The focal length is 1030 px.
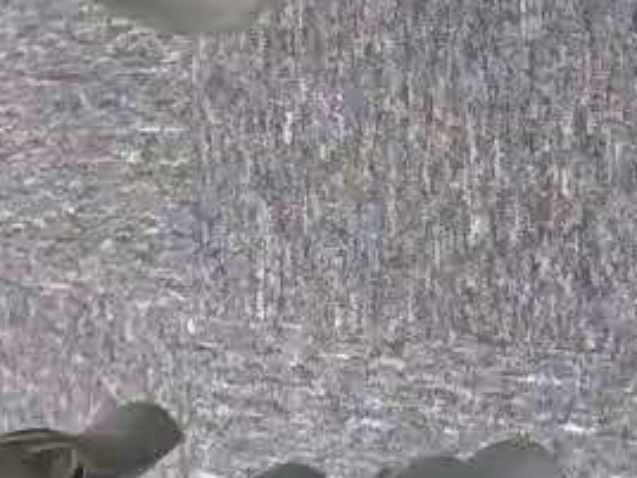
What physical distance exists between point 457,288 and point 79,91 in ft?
0.970

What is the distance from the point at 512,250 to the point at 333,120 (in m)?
0.131

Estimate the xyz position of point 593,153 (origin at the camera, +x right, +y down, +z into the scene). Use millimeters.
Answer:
(144, -45, 543)

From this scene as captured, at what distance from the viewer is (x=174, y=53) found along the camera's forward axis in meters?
0.659

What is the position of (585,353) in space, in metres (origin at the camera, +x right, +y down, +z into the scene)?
(0.143, 0.061, 0.557)

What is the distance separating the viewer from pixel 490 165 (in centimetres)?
56.9

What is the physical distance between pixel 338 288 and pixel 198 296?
4.02 inches

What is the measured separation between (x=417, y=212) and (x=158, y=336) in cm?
20.6

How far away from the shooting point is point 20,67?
72.1 cm

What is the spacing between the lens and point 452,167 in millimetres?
580

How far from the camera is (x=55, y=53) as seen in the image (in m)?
0.704

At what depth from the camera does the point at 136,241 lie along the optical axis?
2.256 feet

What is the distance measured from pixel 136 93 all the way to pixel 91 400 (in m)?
0.218

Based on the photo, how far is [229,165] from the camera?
25.50 inches

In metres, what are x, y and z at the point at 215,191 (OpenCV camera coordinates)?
(-0.066, -0.031, 0.655)

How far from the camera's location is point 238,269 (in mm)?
653

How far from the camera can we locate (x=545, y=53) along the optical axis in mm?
548

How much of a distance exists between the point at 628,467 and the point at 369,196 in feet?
0.674
